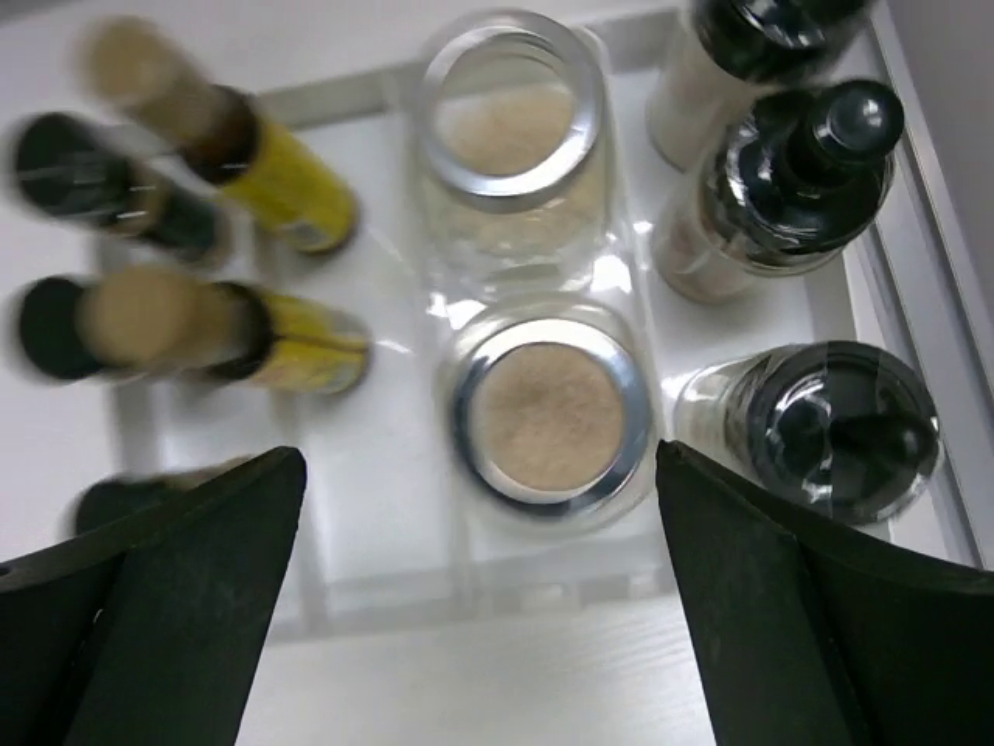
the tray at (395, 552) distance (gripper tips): 18.5 centimetres
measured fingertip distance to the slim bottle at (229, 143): 14.6 centimetres
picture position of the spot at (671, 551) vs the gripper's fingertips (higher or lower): lower
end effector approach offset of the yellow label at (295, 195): 13.9 centimetres
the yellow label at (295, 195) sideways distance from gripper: left 7.8 centimetres
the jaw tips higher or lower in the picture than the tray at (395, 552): higher
